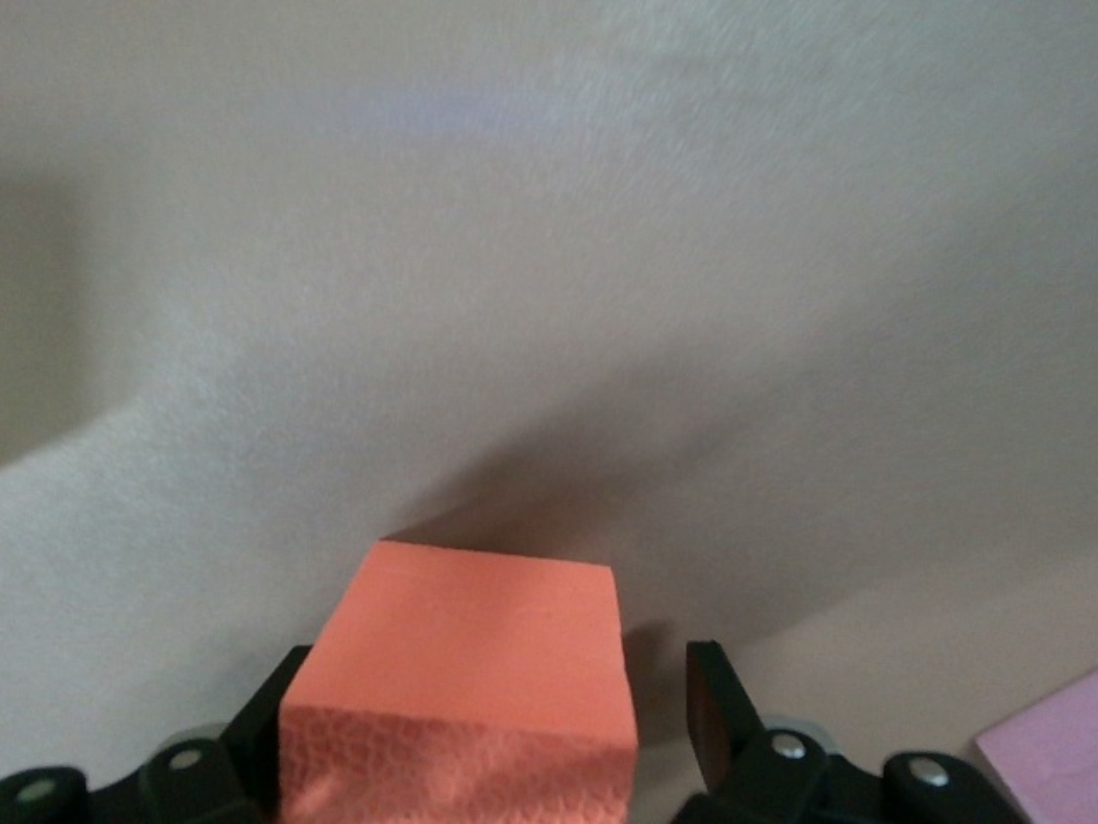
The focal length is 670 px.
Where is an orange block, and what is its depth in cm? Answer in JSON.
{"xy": [458, 694], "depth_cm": 11.3}
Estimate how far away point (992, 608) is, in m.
0.165
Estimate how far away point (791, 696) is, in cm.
17.2
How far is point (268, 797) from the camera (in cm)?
11.6
